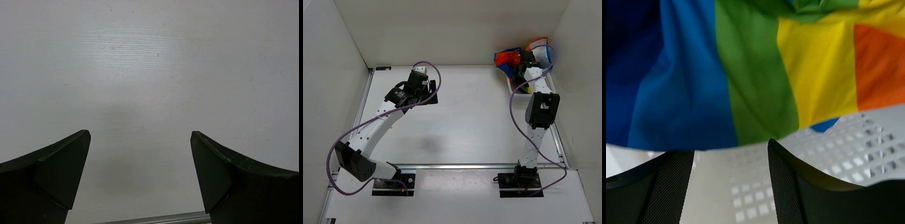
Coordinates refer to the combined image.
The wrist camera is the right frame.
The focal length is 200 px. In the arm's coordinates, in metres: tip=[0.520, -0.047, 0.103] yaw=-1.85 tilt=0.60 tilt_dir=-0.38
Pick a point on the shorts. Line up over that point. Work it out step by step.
Shorts: at (744, 70)
Where the gripper would land: (729, 142)
Offset right in the picture ≈ 0.012 m
Offset up in the picture ≈ 0.050 m
Picture right, in the arm's axes = (cos(yaw), sin(yaw)) = (cos(-1.85), sin(-1.85)) = (-0.276, -0.961)
Picture up, in the arm's axes = (-sin(yaw), cos(yaw)) = (0.961, -0.276)
Move = offset right × picture right + offset up × picture up = 0.012 × (-0.276, -0.961) + 0.050 × (0.961, -0.276) = (0.045, -0.025) m
Target = tip + move = (0.520, -0.047) + (0.045, -0.025) = (0.565, -0.072) m
Length of the move = √(0.045² + (-0.025)²) = 0.051 m
Lined up to begin with (within 0.02 m)? 0.051 ≥ 0.02, so no
